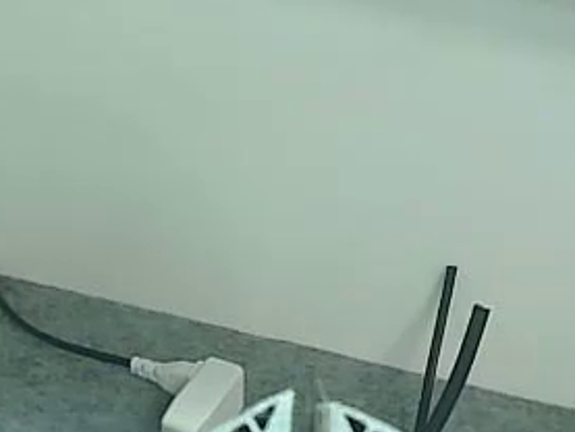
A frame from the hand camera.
Q1. Who is nearer to the camera, the spot at pixel (449, 260) or the spot at pixel (436, 5)?
A1. spot at pixel (436, 5)

Q2. does the camera sit more than 100 cm from the spot at pixel (40, 403)
Write 1 for yes and 0 for no.
A2. 0

Q3. Seen from the camera, which is farther off, the spot at pixel (466, 379) or the spot at pixel (439, 79)?
A3. spot at pixel (466, 379)

Q4. Tell me how far into the scene the spot at pixel (73, 127) sits, measured from the camera. Answer in centimeters. A rough figure will do. Leave out the unit.
A4. 48

Q5. I want to know how far the spot at pixel (351, 283) is from the camera. Answer in centimeters. A rough figure will do. Leave out the unit.
A5. 50

